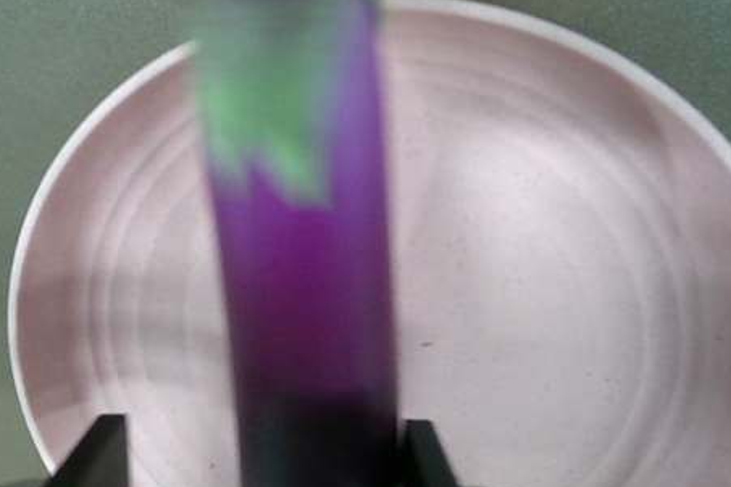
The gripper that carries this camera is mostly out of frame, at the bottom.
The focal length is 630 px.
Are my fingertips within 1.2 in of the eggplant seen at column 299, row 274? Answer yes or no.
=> No
